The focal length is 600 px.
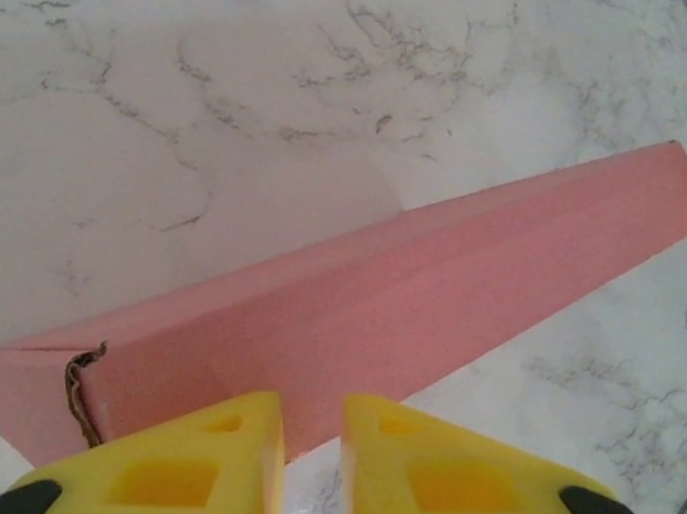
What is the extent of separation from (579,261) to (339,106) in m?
0.160

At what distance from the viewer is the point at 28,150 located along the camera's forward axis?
0.646 feet

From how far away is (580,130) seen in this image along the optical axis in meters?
0.414

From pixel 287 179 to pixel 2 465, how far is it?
15.2 cm

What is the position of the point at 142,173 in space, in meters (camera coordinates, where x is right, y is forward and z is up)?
(-0.076, 0.221, 0.032)

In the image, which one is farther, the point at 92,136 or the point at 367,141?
the point at 367,141

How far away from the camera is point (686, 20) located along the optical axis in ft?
1.801

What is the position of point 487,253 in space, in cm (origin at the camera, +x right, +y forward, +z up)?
(3.2, 13.5, 0.1)

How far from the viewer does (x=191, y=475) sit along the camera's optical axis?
0.070 meters

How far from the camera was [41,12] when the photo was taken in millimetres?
205

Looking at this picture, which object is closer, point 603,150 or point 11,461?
point 11,461

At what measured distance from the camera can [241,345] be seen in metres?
0.095

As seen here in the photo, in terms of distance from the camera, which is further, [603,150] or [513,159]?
[603,150]

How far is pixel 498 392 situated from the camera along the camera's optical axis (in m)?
0.328

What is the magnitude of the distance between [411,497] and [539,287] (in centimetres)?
9.3

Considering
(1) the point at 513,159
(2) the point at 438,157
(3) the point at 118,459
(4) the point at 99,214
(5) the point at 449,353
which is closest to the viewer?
(3) the point at 118,459

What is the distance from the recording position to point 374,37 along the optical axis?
1.001ft

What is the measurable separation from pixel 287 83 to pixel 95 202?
0.105 meters

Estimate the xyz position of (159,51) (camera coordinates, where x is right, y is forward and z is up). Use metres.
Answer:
(-0.073, 0.231, 0.082)

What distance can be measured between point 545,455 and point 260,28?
0.900 ft

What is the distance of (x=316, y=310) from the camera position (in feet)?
0.344

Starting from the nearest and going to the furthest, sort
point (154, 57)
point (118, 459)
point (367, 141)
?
point (118, 459) < point (154, 57) < point (367, 141)

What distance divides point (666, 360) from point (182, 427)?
44.7 centimetres
